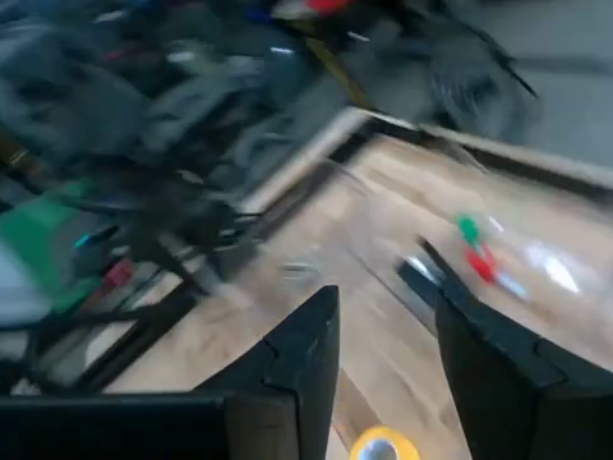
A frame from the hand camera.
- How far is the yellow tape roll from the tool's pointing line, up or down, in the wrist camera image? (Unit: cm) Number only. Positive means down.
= 24.6
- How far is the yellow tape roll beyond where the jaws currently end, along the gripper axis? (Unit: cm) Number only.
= 18.3
